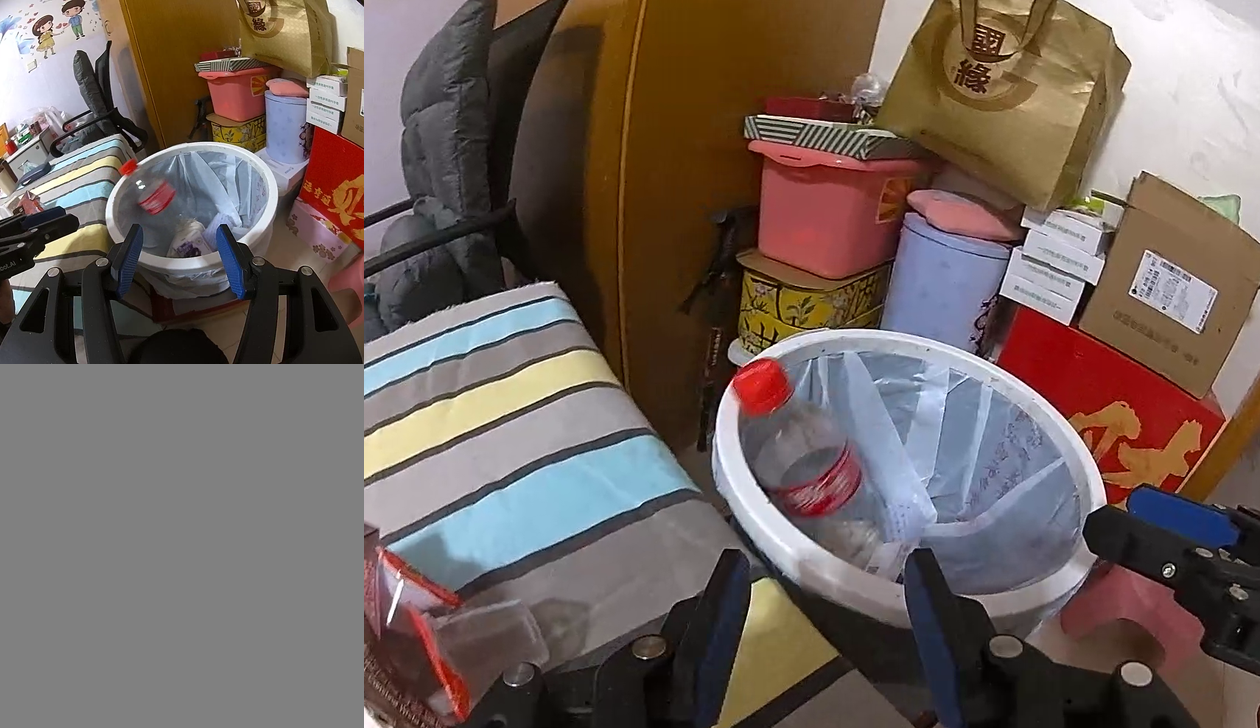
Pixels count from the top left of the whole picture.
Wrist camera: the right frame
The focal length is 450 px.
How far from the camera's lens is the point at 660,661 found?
65 mm

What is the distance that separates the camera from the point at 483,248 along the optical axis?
42.6 cm

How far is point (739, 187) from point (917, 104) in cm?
31.4

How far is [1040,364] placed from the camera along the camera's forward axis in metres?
0.644

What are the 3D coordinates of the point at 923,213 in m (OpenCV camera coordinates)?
(0.176, -0.250, 0.695)

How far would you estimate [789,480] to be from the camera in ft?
0.845

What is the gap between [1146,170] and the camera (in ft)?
1.881

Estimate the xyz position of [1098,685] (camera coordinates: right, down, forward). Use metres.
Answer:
(0.054, 0.058, 0.056)

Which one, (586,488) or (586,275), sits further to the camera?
(586,275)

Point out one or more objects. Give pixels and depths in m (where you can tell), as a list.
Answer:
- striped bed cover (467, 406): 0.221 m
- office chair (453, 146)
- white bin (1027, 593): 0.165 m
- clear plastic bottle (814, 471)
- pink tub (828, 214): 0.663 m

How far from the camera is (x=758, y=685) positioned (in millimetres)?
125

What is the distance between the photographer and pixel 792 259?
2.411ft

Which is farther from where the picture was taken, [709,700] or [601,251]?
[601,251]

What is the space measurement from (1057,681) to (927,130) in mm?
674

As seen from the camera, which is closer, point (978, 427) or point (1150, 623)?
point (978, 427)

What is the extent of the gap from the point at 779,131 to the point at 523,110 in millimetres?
475

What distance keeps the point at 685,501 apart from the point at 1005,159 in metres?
0.571

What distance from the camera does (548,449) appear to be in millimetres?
203
